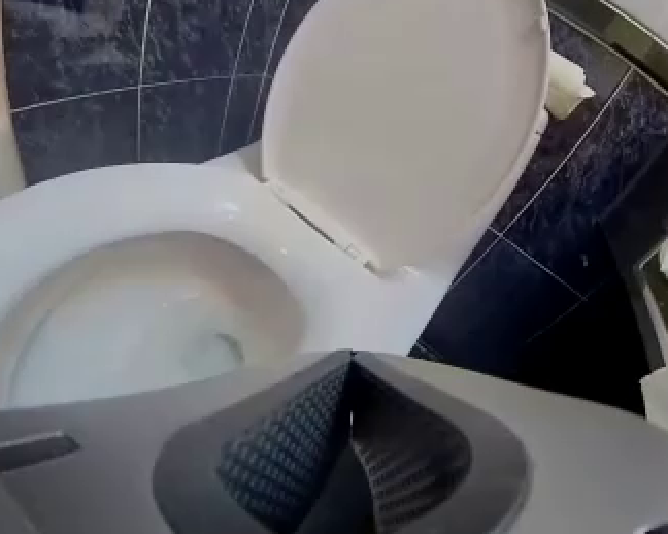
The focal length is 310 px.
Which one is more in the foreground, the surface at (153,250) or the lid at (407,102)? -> The lid at (407,102).
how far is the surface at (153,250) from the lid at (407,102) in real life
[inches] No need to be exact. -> 15 inches.
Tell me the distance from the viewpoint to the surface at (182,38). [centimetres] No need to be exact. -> 45 centimetres.
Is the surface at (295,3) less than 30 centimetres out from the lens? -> No.
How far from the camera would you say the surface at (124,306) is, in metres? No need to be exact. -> 0.40 metres.
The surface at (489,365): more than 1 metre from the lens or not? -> No.
